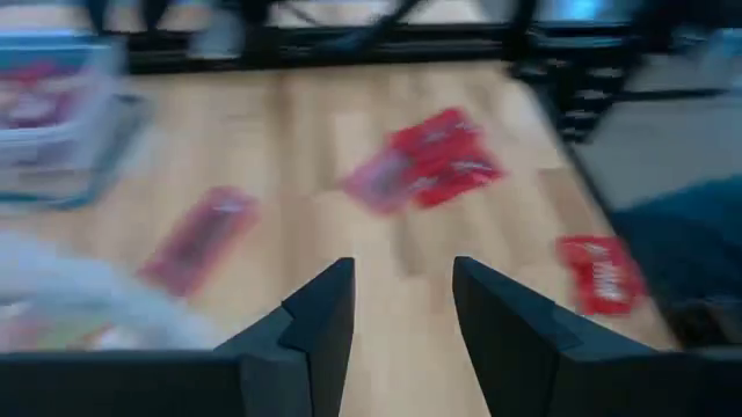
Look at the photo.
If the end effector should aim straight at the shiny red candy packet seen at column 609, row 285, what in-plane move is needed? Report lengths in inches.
Slide 8.7 inches right and 5.5 inches down.
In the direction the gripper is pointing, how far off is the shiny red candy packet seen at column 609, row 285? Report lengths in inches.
8.8 inches ahead.
